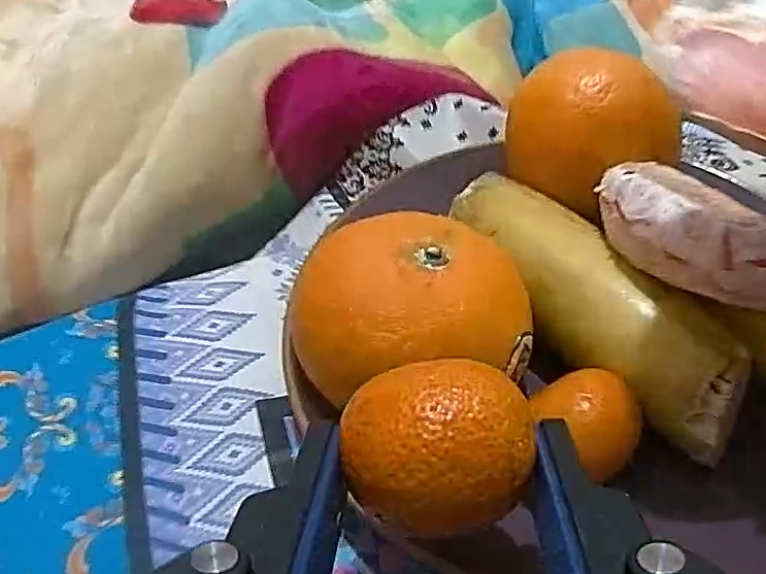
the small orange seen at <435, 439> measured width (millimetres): 34
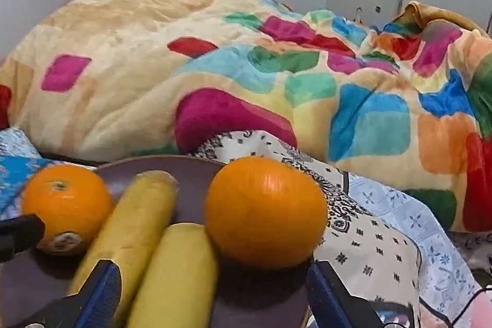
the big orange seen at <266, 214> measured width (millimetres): 64
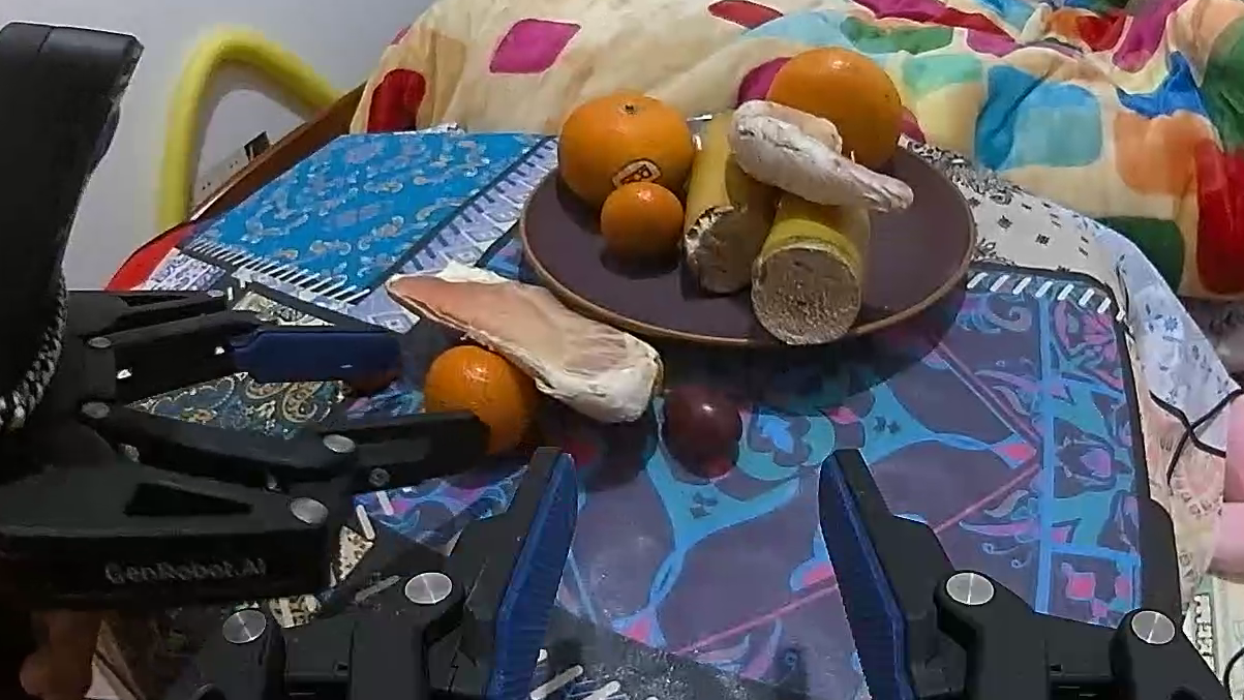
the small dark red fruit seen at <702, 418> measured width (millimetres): 24
